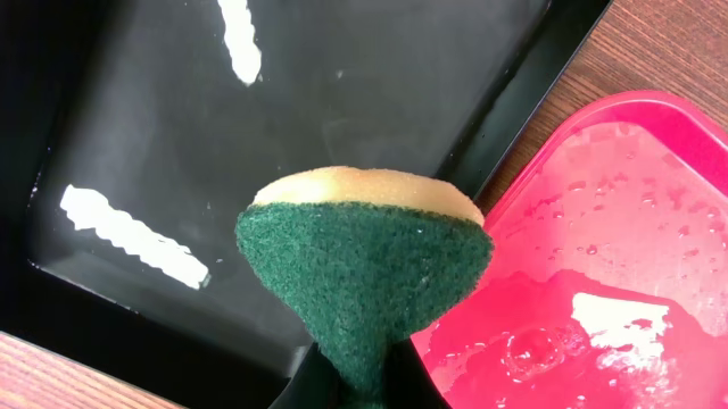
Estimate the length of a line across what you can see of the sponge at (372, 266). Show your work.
Real span ~ 4.4 cm
Endpoints: (298, 314), (472, 202)
Apparent span = sqrt((472 - 298)**2 + (314 - 202)**2) = 207 px
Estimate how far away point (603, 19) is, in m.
0.17
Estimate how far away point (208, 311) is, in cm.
20.6
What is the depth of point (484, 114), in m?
0.17
